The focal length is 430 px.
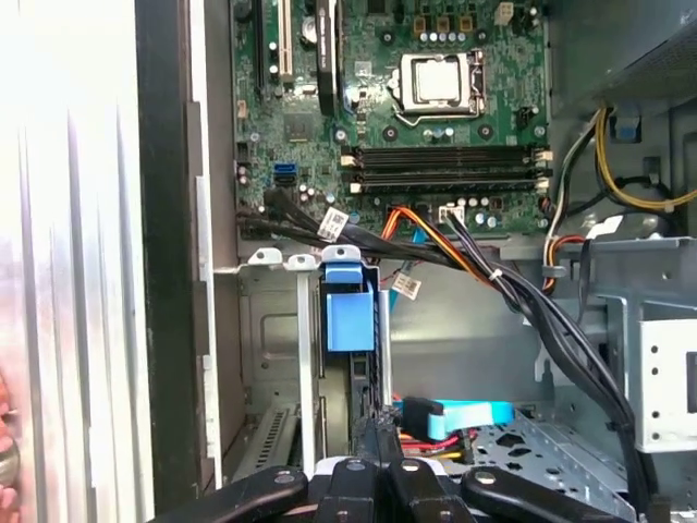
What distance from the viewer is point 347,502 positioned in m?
0.09

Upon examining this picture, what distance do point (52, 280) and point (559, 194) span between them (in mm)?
411

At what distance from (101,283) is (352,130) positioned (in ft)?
0.77

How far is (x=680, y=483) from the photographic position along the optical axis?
0.22m

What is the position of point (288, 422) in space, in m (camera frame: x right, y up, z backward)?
(-0.044, -0.112, -0.310)

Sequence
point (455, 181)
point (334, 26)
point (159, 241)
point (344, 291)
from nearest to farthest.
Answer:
point (159, 241), point (344, 291), point (334, 26), point (455, 181)

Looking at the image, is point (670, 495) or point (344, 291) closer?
point (344, 291)

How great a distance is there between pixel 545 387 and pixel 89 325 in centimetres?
37.9

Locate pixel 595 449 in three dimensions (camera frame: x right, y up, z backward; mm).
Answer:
(167, -124, -288)

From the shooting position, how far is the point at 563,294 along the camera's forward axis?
1.058ft

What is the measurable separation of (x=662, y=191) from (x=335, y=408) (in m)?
0.33

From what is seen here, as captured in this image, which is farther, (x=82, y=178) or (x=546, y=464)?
(x=82, y=178)

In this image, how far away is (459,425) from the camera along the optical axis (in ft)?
0.51

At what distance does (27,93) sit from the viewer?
1.122 ft

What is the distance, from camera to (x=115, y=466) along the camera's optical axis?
0.35 metres

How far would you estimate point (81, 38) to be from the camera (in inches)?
13.47

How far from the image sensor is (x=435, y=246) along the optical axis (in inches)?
11.66

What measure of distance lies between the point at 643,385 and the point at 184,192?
0.22 metres

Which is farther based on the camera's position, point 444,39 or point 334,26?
point 444,39

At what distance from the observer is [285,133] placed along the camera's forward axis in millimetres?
333

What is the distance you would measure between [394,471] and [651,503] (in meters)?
0.18

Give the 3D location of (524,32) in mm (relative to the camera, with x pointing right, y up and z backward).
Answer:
(139, 186, -338)

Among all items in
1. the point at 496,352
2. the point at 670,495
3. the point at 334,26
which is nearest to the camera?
the point at 670,495
